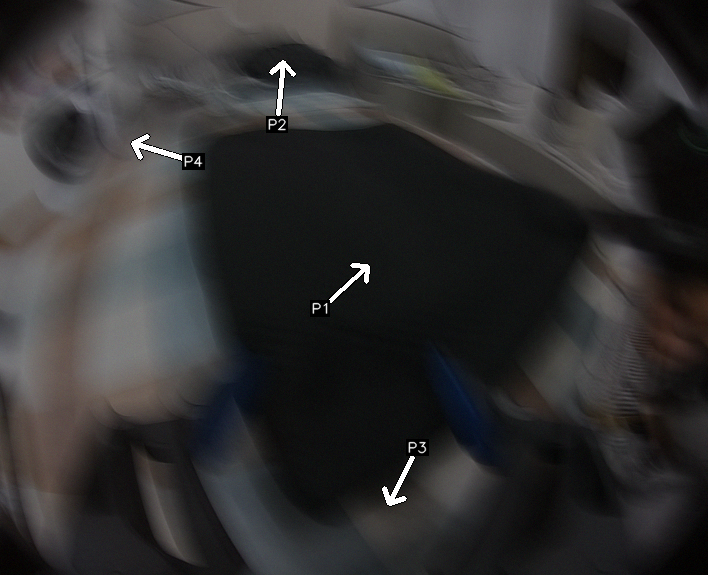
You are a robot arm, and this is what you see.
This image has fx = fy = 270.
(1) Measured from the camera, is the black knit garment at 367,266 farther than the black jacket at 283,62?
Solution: no
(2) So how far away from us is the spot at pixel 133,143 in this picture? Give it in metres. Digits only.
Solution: 1.179
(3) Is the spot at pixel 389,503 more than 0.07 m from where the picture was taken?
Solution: yes
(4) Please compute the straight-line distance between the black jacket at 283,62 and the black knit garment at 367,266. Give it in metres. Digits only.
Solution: 1.970
